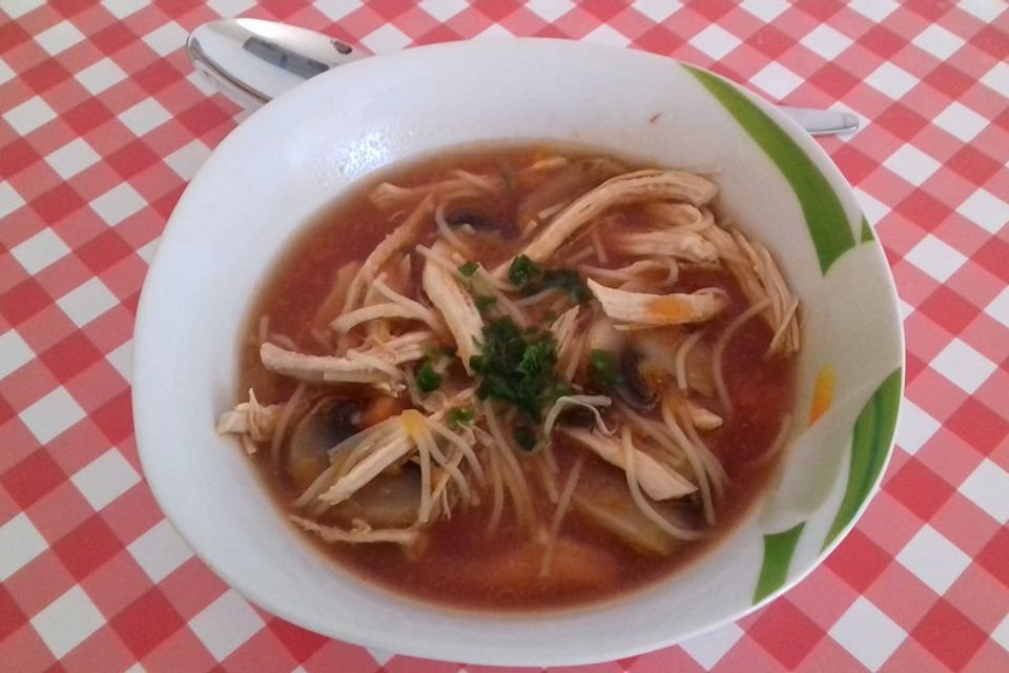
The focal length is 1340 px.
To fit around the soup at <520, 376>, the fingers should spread 161 millimeters.
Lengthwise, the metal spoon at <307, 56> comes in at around 223 millimeters.
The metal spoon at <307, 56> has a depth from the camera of 443 millimeters.
